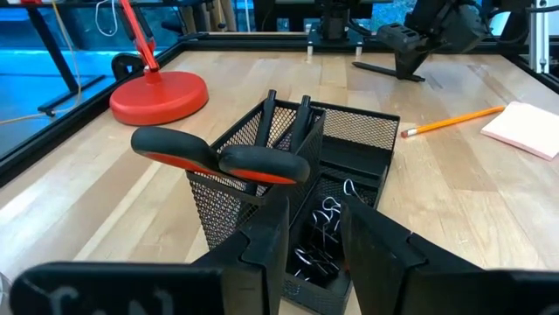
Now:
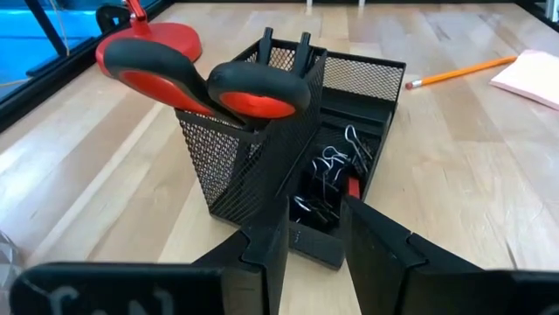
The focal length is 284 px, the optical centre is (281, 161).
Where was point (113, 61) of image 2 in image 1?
[141, 146]
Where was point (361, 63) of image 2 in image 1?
[358, 115]
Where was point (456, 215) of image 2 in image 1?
hidden
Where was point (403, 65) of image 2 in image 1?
[398, 117]
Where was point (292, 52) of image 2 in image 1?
[293, 111]
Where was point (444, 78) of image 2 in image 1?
[437, 126]
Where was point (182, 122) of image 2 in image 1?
[192, 182]
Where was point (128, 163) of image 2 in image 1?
[135, 209]
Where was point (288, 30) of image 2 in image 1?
[290, 78]
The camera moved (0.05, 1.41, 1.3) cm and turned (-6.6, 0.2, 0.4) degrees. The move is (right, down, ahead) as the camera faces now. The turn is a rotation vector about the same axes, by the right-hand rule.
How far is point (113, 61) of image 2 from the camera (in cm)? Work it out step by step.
Match in image 1: (141, 146)
Lens distortion: small
With the camera's turn undone = (141, 146) rotated by (6.6, -0.2, -0.4) degrees = (138, 114)
Disparity in y = 114 - 61 = 53 px
Pixels from centre = 114 - 161 = -47 px
Depth = (focal length * move down - pixels from centre * move ahead) / disparity = (284 * 1.41 - (-47) * 1.3) / 53 = (400.44 - (-61.1)) / 53 = 461.54 / 53 = 8.7 cm
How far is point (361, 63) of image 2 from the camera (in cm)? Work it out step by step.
Match in image 1: (358, 115)
Lens distortion: small
With the camera's turn undone = (358, 115) rotated by (6.6, -0.2, -0.4) degrees = (358, 80)
Disparity in y = 80 - 63 = 17 px
Pixels from centre = 80 - 161 = -81 px
Depth = (focal length * move down - pixels from centre * move ahead) / disparity = (284 * 1.41 - (-81) * 1.3) / 17 = (400.44 - (-105.3)) / 17 = 505.74 / 17 = 29.7 cm
